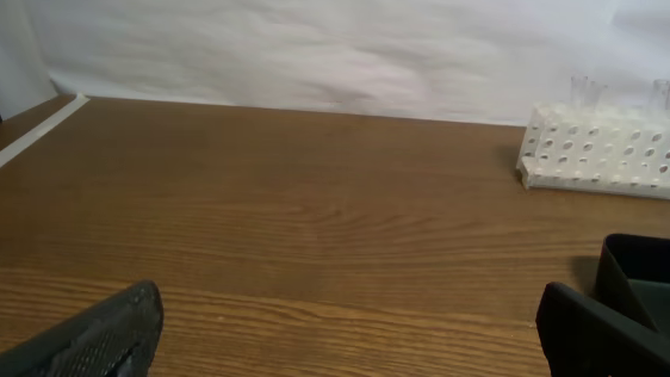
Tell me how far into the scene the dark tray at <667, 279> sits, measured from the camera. 13.0 in
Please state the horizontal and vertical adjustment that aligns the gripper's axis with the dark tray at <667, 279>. right by 10.4 in and down by 6.4 in
